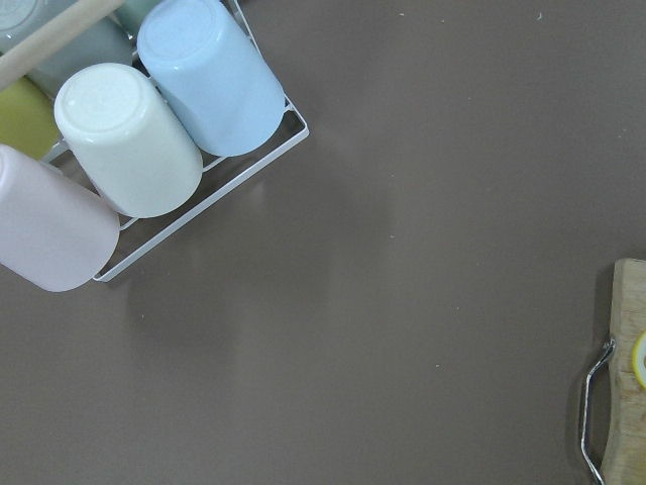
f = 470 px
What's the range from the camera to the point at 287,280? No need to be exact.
387 mm

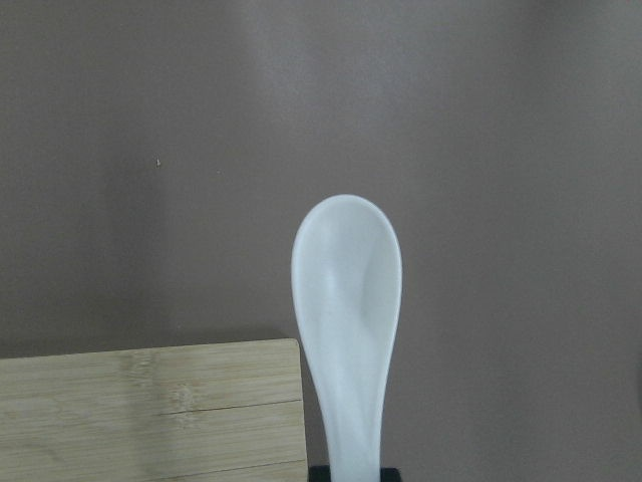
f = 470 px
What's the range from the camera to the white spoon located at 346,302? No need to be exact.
162 mm

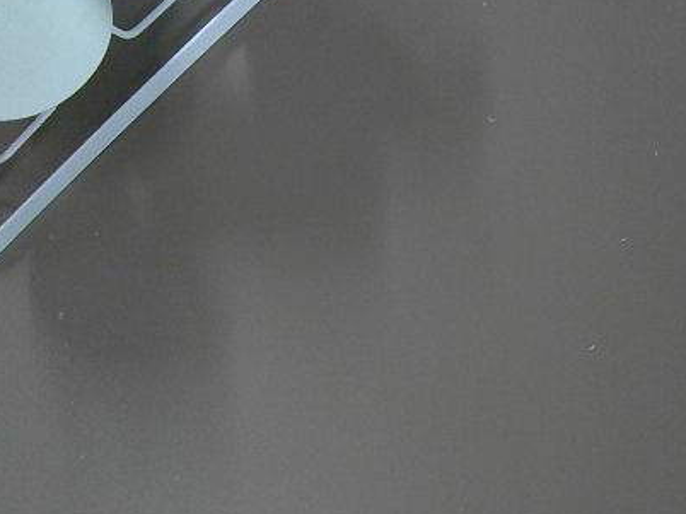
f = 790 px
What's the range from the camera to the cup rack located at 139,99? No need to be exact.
384 mm

